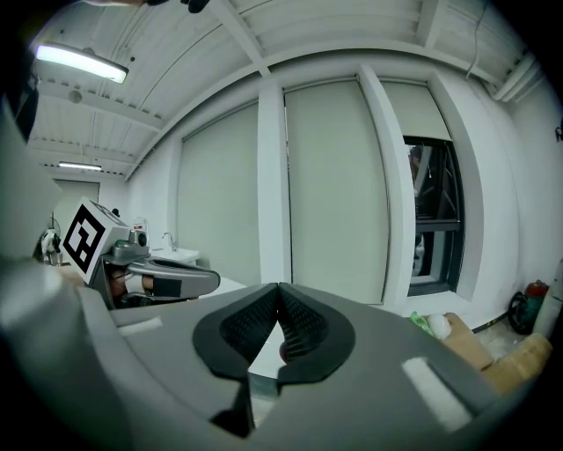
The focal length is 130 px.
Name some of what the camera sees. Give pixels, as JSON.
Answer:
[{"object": "bottle", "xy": [415, 320]}]

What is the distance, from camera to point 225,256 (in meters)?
1.365

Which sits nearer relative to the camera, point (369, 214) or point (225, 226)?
point (369, 214)

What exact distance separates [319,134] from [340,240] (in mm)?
928

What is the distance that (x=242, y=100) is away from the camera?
1.228 metres

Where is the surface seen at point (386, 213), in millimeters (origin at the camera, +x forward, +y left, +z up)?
(859, -806, 57)

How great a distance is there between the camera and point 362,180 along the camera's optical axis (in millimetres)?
917

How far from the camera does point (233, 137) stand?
132.8 centimetres

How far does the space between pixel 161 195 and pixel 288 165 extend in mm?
2061

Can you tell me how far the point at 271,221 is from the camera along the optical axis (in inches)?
40.07

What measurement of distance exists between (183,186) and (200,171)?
435 mm

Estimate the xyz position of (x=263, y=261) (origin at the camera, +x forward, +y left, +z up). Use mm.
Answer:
(1046, 143, -325)

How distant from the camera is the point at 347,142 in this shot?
0.944 metres

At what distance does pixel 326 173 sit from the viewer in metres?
1.016

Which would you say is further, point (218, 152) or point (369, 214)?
point (218, 152)

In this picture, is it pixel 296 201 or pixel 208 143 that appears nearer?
pixel 296 201

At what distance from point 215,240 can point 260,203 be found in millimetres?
787

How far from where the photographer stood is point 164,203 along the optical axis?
1.645m
